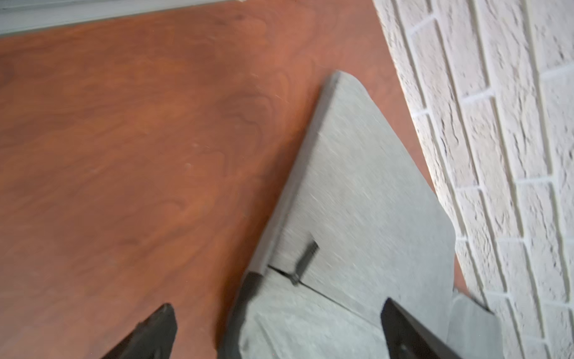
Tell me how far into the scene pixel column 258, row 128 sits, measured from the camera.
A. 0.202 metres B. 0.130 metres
A
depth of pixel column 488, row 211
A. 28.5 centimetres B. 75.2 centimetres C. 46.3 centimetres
C
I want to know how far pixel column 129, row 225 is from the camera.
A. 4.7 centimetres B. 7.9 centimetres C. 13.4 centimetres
C
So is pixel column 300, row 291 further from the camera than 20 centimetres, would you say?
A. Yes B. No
B
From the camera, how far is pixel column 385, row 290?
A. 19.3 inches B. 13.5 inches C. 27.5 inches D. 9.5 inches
D
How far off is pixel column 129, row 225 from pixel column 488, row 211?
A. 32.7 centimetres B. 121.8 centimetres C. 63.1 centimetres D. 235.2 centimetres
C
